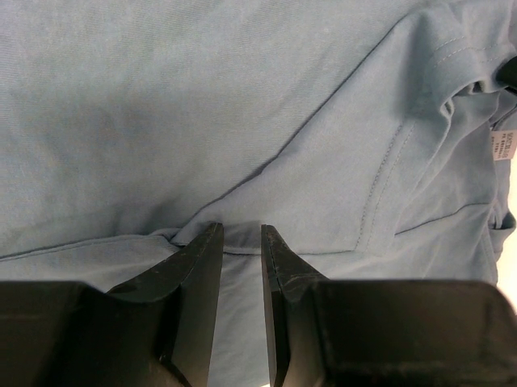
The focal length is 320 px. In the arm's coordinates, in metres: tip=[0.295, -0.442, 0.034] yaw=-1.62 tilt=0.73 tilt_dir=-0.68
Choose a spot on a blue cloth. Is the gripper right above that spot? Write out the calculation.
Blue cloth: at (333, 122)
Going straight down, the gripper lands at: (233, 225)
Error right in the image ≈ 0.055 m
Error up in the image ≈ 0.048 m
Image right, in the arm's axes = (cos(yaw), sin(yaw)) = (cos(-1.62), sin(-1.62)) = (-0.049, -0.999)
Image up, in the arm's axes = (-sin(yaw), cos(yaw)) = (0.999, -0.049)
Move = error right · image right + error up · image up = 0.055 · (-0.049, -0.999) + 0.048 · (0.999, -0.049) = (0.045, -0.057) m
Goal = tip + move = (0.295, -0.442) + (0.045, -0.057) = (0.340, -0.499) m
Distance to move = √(0.045² + (-0.057)²) = 0.073 m
Lined up (within 0.02 m)? 0.073 ≥ 0.02, so no
